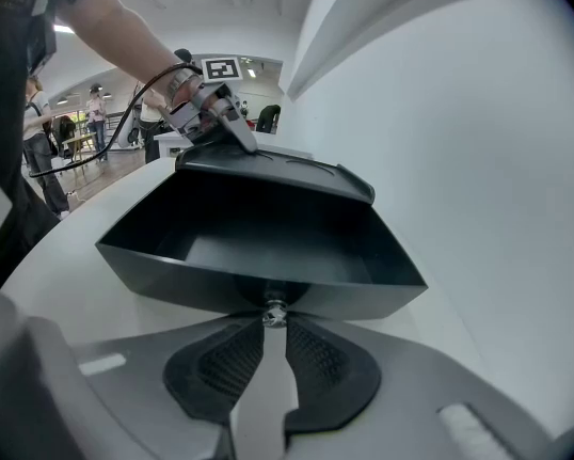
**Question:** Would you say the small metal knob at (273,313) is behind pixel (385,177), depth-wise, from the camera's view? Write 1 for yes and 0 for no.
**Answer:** 0

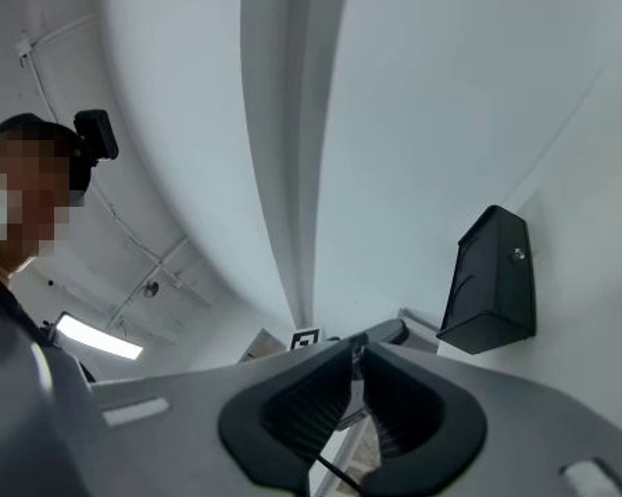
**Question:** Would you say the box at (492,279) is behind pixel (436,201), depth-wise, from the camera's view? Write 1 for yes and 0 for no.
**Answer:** 0

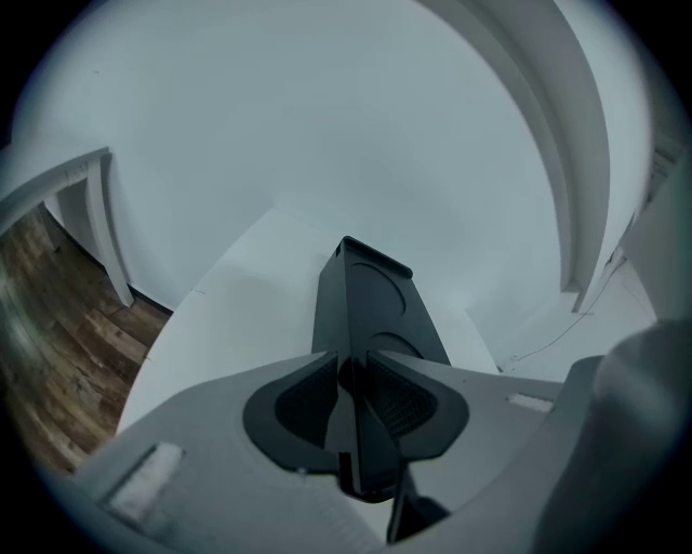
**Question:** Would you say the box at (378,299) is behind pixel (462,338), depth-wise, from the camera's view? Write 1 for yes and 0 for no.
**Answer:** 0

